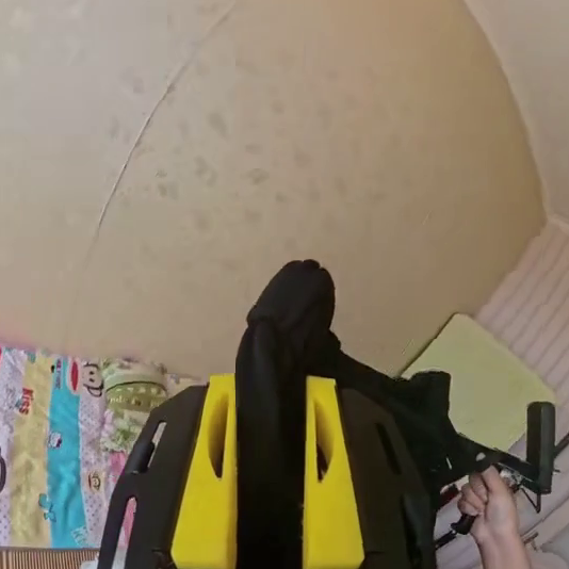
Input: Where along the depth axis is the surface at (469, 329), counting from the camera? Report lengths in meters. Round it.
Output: 2.1 m.
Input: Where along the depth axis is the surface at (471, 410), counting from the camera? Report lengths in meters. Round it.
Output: 1.8 m.
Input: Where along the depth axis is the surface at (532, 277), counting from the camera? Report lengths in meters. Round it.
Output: 2.1 m.
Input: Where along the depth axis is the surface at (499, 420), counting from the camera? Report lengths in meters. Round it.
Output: 1.6 m.
